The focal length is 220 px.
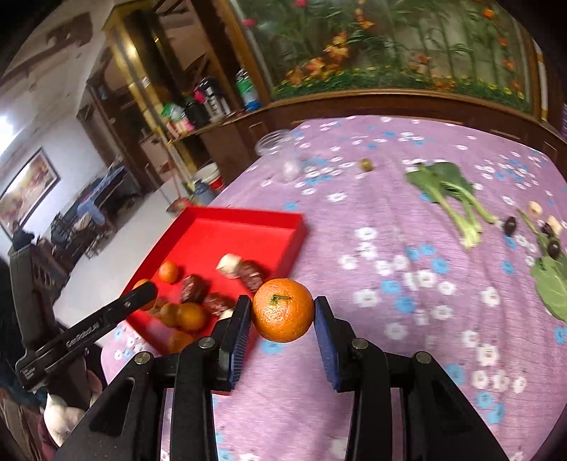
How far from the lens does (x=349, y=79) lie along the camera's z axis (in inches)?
37.47

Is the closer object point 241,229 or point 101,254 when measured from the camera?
point 241,229

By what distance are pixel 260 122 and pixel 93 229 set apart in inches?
123.93

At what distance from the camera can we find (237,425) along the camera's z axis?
155 mm

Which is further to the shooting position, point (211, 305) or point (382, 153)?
point (382, 153)

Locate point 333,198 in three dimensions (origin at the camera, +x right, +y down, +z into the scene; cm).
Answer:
(8.6, -7.4, 33.8)

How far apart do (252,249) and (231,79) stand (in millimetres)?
1528

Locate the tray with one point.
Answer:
(284, 248)

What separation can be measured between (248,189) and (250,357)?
328 mm

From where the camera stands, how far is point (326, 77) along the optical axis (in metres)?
0.996

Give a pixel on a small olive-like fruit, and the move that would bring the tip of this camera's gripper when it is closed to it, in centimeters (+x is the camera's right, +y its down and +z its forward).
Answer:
(367, 165), offset (15.6, -17.9, 22.3)

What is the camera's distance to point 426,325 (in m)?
0.167

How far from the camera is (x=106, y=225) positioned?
266.9 centimetres

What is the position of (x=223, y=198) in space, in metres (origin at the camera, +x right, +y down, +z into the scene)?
(-0.121, -0.098, 0.448)

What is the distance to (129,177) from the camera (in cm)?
302.2

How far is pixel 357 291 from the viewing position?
0.221m

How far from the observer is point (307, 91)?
3.630 feet

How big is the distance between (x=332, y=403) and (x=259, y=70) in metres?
1.627

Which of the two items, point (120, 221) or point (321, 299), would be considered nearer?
point (321, 299)
